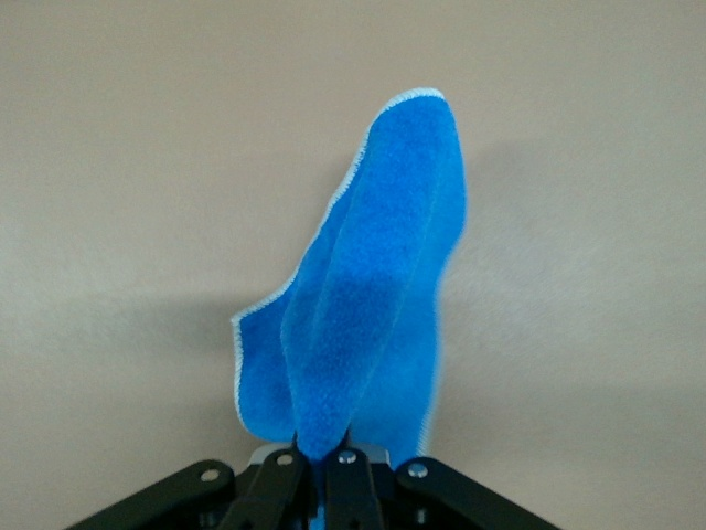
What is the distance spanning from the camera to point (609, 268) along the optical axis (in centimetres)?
24.5

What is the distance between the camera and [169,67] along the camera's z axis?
0.280 m

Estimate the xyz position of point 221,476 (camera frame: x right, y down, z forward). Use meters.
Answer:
(-0.034, 0.054, 0.108)

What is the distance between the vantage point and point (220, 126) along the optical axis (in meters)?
0.273

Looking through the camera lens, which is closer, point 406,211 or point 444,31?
point 406,211

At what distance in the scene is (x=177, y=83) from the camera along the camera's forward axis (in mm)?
279

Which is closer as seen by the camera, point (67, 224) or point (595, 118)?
point (595, 118)

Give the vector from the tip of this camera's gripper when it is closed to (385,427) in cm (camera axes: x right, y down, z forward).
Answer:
(2.4, 1.1, 2.2)

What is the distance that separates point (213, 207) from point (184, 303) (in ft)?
0.206

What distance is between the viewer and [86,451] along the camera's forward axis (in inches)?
10.40

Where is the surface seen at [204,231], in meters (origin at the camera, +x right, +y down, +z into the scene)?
(-0.095, -0.022, 0.269)

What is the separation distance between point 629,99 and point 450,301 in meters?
0.160

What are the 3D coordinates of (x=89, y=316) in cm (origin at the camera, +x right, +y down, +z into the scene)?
(-17.0, 3.2, 27.1)

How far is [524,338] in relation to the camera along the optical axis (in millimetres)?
246

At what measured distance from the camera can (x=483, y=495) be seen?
3.90 inches

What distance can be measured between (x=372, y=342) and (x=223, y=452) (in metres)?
0.152

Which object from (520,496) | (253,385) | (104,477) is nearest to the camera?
(253,385)

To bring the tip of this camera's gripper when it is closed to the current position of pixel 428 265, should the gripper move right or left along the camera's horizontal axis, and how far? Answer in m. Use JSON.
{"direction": "right", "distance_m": 0.052}

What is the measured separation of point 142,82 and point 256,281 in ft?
0.508

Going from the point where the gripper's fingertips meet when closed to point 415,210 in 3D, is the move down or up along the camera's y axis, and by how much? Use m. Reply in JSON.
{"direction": "up", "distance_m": 0.083}

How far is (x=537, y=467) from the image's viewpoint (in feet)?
0.785

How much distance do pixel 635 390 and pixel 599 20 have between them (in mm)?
219

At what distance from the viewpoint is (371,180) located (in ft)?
0.588

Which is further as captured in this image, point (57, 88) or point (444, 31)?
point (57, 88)

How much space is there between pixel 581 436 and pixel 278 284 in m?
0.196

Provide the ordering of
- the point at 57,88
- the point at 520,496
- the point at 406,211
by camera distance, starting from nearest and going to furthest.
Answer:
the point at 406,211, the point at 520,496, the point at 57,88

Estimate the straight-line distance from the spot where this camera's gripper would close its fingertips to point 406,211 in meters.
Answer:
0.088
